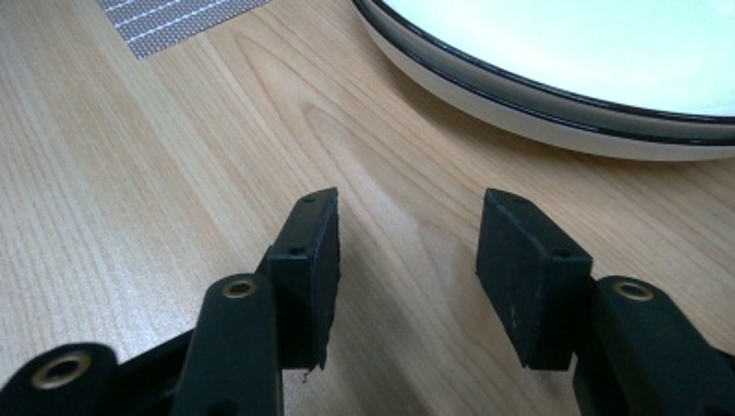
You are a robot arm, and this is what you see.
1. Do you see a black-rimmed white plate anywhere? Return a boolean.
true
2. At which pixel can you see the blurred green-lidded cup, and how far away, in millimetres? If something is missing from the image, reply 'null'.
null
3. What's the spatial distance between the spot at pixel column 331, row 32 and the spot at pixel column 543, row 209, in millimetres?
106 millimeters
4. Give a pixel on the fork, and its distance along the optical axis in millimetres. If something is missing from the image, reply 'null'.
null
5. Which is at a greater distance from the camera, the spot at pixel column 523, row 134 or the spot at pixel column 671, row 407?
the spot at pixel column 523, row 134
